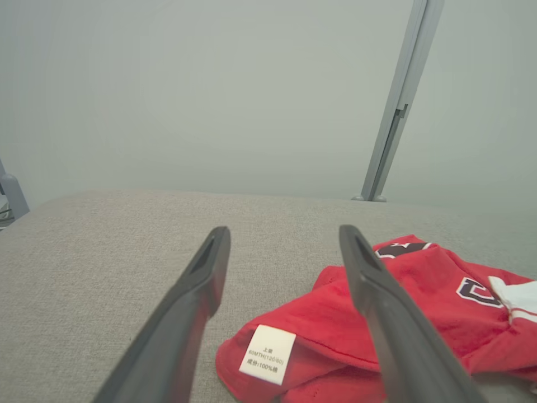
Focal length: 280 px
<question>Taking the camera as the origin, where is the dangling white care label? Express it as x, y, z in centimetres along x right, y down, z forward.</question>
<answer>(-1.6, 8.9, 16.2)</answer>
